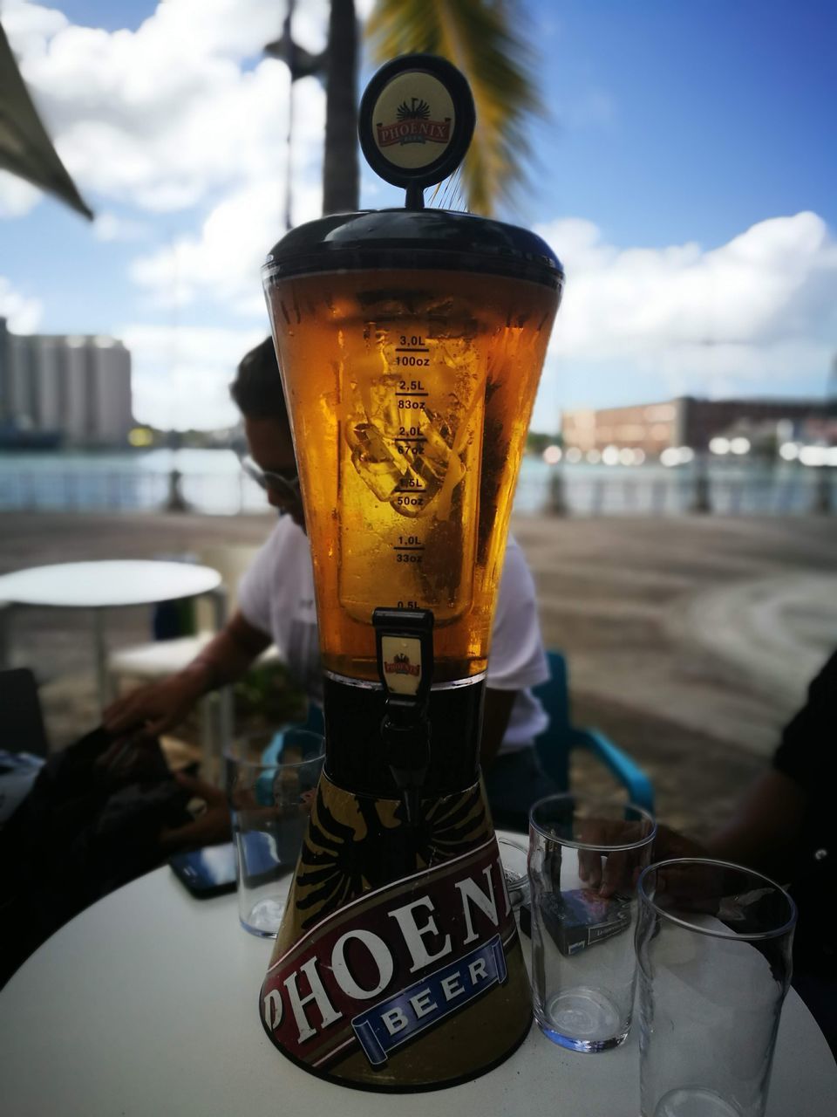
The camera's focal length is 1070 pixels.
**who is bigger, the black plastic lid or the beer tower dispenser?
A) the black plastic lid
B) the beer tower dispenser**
B)

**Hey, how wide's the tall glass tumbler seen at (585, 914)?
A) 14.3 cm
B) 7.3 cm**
B)

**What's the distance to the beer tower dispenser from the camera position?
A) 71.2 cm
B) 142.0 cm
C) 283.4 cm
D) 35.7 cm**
A)

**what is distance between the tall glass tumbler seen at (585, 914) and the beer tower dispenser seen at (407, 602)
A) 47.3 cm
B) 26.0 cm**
B)

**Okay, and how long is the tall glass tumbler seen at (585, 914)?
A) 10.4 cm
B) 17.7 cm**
B)

